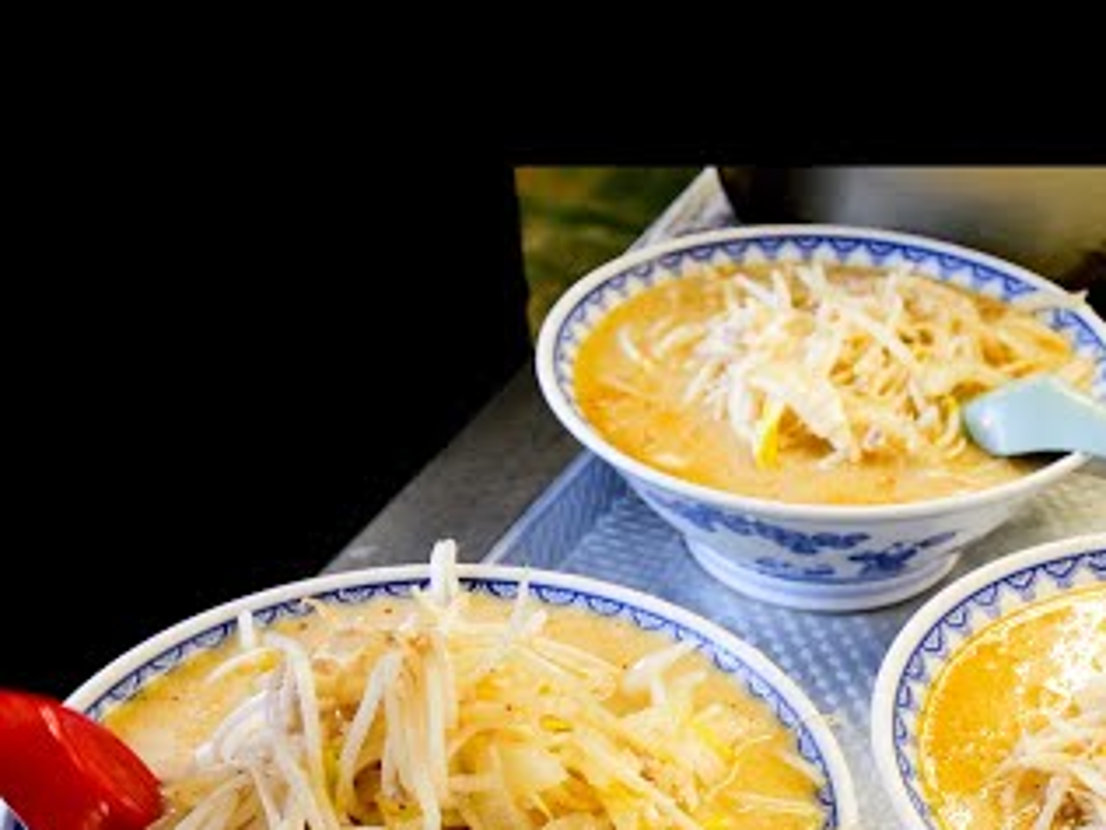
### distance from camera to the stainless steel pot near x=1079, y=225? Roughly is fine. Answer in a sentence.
The depth of the stainless steel pot near x=1079, y=225 is 990 mm.

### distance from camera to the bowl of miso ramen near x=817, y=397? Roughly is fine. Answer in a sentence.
The depth of the bowl of miso ramen near x=817, y=397 is 898 mm.

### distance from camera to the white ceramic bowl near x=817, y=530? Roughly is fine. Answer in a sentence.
The depth of the white ceramic bowl near x=817, y=530 is 848 mm.

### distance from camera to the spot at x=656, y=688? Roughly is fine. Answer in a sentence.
The depth of the spot at x=656, y=688 is 744 mm.

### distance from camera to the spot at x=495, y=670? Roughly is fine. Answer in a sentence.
The depth of the spot at x=495, y=670 is 711 mm.

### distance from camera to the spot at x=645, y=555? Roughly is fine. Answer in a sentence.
The depth of the spot at x=645, y=555 is 917 mm.

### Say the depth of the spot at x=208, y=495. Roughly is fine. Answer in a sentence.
Measured from the camera, the spot at x=208, y=495 is 777 mm away.

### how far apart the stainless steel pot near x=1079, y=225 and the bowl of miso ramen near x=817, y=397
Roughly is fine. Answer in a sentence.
distance from the stainless steel pot near x=1079, y=225 to the bowl of miso ramen near x=817, y=397 is roughly 156 mm

